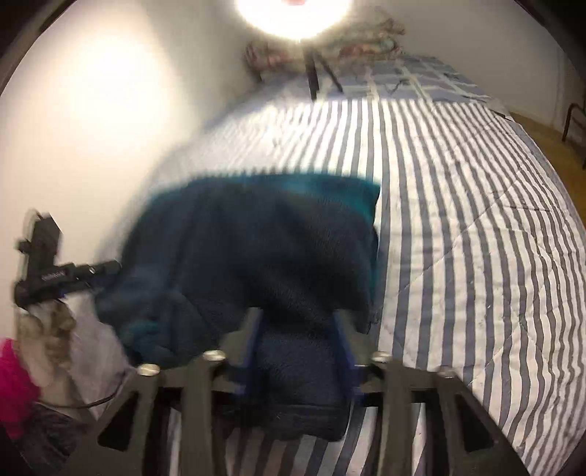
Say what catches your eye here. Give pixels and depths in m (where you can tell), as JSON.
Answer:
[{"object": "tripod", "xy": [312, 74], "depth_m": 0.496}, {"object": "floral quilt", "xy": [366, 33]}]

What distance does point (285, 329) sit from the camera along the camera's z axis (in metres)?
0.143

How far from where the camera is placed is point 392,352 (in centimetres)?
15.1

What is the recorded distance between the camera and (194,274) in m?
0.176

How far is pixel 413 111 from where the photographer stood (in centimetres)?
35.1

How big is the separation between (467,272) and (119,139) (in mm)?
807

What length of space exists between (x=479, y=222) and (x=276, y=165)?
12.07 inches

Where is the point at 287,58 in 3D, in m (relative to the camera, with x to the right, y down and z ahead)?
(-0.026, -0.924, 0.804)

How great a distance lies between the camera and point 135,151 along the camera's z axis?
51.7 cm

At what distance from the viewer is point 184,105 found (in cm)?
66.2

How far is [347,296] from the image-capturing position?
142 millimetres

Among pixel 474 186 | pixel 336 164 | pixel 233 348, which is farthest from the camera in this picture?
pixel 336 164

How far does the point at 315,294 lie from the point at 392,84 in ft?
2.264

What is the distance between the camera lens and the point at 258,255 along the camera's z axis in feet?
0.533

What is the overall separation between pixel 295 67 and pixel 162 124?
660mm

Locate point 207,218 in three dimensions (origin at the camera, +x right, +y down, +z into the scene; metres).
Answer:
(-0.080, -0.027, 0.199)

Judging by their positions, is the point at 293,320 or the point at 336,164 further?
the point at 336,164

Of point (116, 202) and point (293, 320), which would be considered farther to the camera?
point (116, 202)
